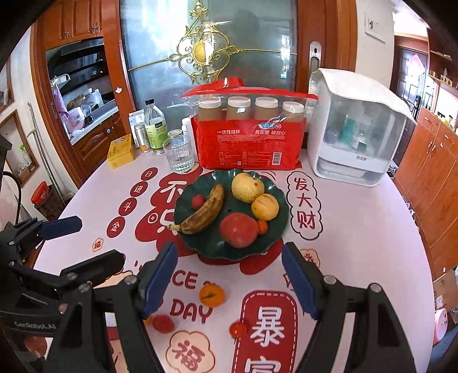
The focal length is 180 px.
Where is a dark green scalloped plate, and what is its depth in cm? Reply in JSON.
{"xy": [275, 232], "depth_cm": 31.6}
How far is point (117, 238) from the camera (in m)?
0.34
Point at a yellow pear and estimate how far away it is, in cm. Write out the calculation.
Position in the image: (248, 186)
Opposite edges: (231, 181), (260, 195)
Span in pixels = sqrt((260 - 231)^2 + (195 - 181)^2) = 32 px
Actual span: about 6.7 cm
Distance = focal length * actual span / span in pixels = 180 * 6.7 / 32 = 37.7 cm
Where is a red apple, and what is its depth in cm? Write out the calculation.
Position in the image: (239, 229)
Opposite edges: (223, 218), (253, 241)
Span in pixels = sqrt((253 - 223)^2 + (241 - 218)^2) = 38 px
Actual span: about 6.4 cm
Distance = focal length * actual span / span in pixels = 180 * 6.4 / 38 = 30.3 cm
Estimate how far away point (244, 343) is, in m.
0.20
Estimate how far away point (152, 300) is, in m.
0.07
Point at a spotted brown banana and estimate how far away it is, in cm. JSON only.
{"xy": [205, 212], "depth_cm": 33.1}
